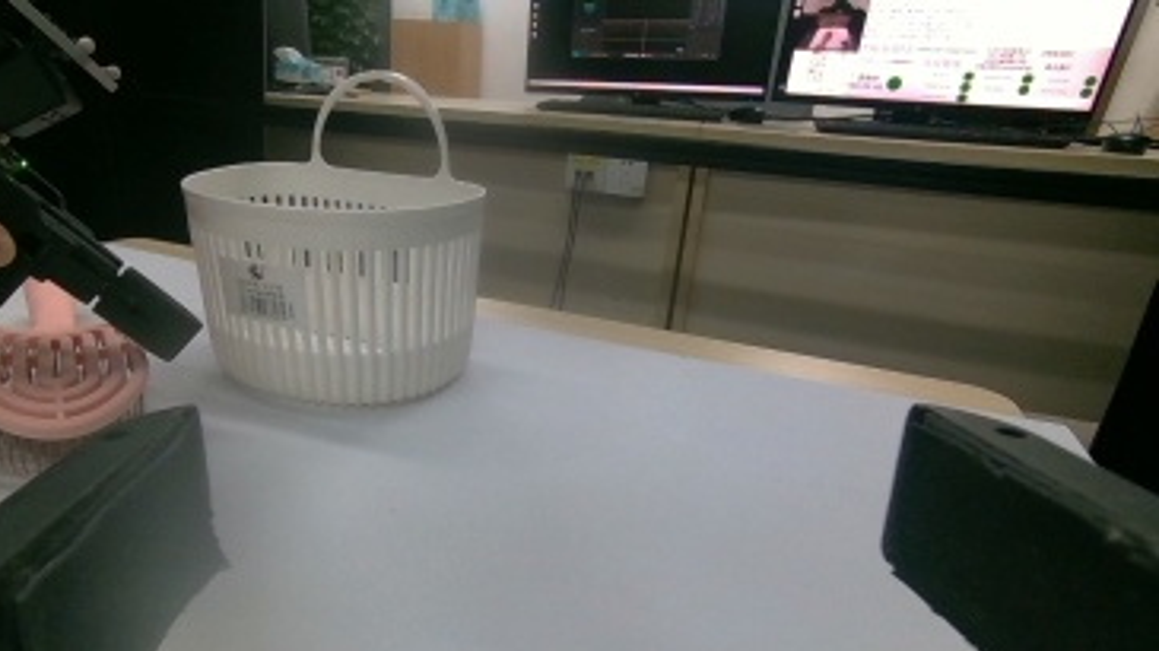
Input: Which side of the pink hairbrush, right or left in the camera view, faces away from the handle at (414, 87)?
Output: Left.
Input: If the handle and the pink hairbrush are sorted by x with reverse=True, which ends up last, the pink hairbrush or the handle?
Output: The pink hairbrush.
